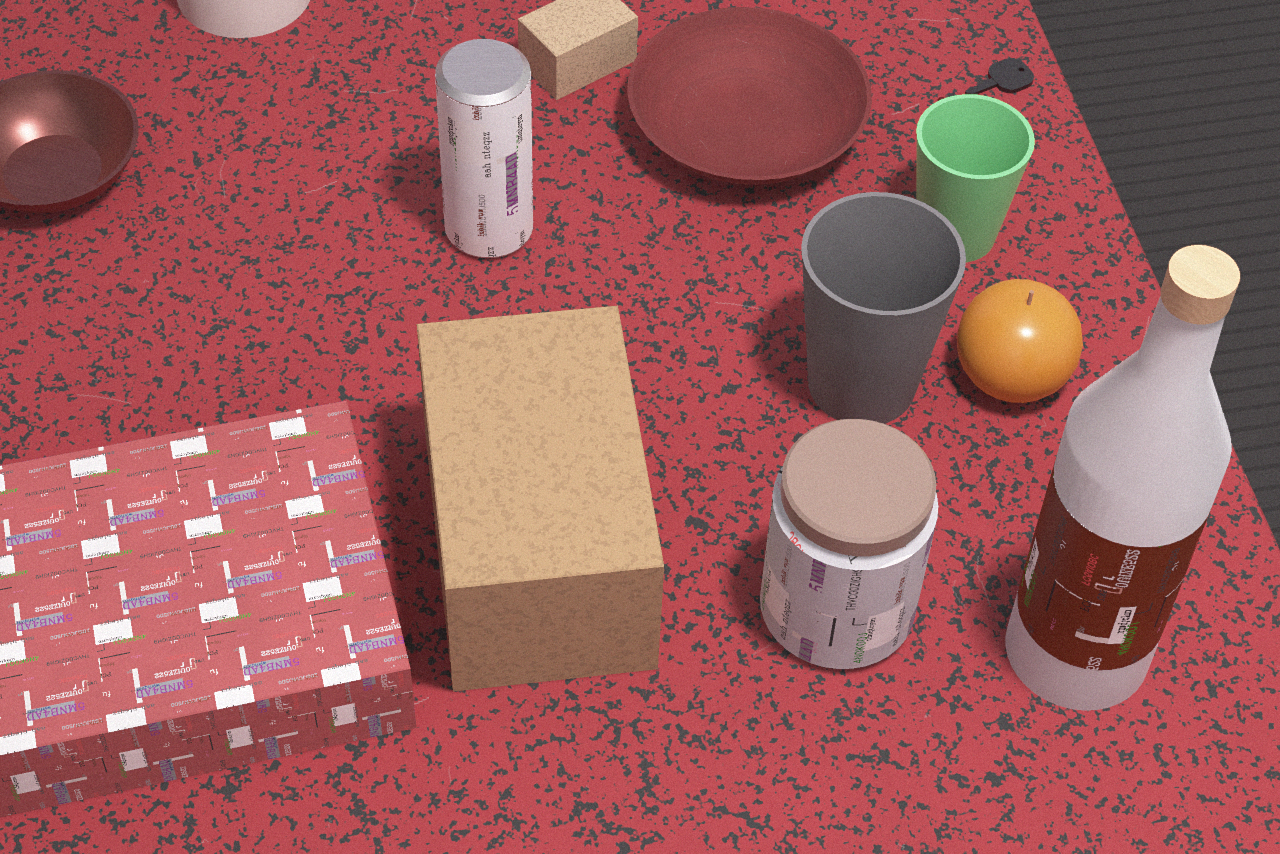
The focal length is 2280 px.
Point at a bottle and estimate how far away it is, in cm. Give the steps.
Position in the image: (1127, 500)
Endpoints: (1059, 446), (1211, 505)
Apparent size = √((1211 - 1059)² + (505 - 446)²) = 163 px
Physical size ≈ 7.4 cm
Distance from the camera = focal length × physical size / apparent size = 2280 × 7.4 / 163 = 103.5 cm
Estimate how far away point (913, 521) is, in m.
1.107
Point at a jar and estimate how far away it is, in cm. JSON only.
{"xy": [848, 543], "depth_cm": 110.2}
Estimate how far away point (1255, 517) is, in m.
1.260
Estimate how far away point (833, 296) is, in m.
1.200
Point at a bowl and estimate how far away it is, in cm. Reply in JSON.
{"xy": [61, 139], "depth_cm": 140.5}
